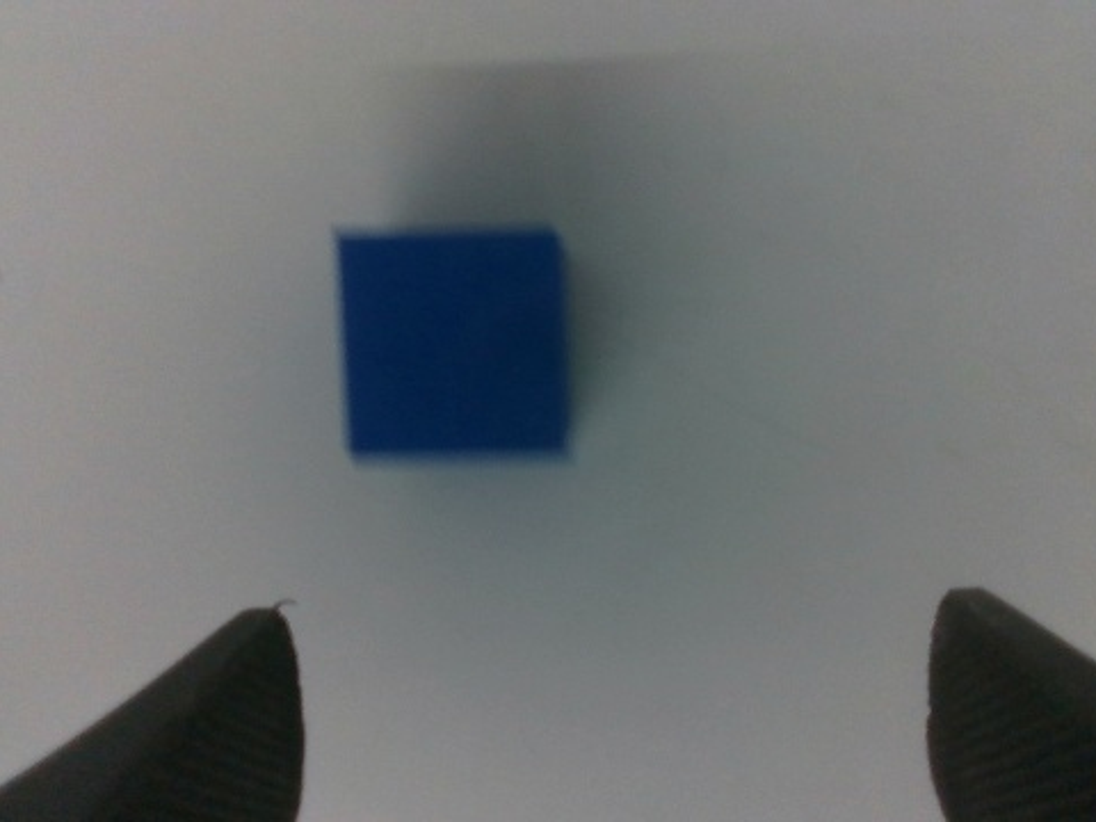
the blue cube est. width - 0.050 m
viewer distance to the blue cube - 0.225 m
